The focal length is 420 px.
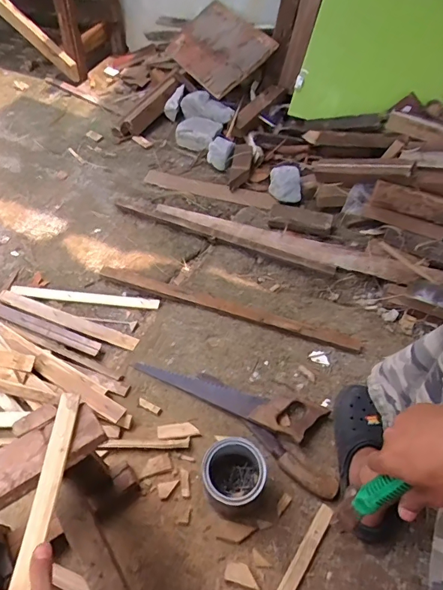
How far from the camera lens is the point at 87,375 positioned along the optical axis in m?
0.92

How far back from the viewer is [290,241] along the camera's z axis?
1167 millimetres

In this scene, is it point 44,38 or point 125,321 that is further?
point 44,38

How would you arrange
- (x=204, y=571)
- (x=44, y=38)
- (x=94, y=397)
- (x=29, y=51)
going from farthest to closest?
1. (x=29, y=51)
2. (x=44, y=38)
3. (x=94, y=397)
4. (x=204, y=571)

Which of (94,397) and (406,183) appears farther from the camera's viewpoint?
(406,183)

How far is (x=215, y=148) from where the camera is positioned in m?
1.29

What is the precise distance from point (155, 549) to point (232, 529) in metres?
0.14

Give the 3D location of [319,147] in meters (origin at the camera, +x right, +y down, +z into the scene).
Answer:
(0.314, -0.474, 1.364)

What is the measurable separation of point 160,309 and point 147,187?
43.7 cm

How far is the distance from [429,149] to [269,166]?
504 millimetres

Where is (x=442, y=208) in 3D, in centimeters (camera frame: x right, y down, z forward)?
(61.5, -24.2, 118.1)

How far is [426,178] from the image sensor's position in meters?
1.18

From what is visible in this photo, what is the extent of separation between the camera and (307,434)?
86.7 cm

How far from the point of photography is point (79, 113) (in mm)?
1540

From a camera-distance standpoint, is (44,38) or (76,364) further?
(44,38)

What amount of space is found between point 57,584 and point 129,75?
1.58 metres

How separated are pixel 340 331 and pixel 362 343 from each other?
58 mm

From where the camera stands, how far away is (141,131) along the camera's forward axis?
1422 millimetres

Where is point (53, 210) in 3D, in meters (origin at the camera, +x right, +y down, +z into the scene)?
(-0.500, -0.253, 1.262)

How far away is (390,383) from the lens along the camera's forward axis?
66.3 cm

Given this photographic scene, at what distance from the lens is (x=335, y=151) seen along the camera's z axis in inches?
53.45

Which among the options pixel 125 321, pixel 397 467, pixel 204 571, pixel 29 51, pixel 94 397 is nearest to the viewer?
pixel 397 467

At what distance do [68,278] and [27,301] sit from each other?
0.11 meters
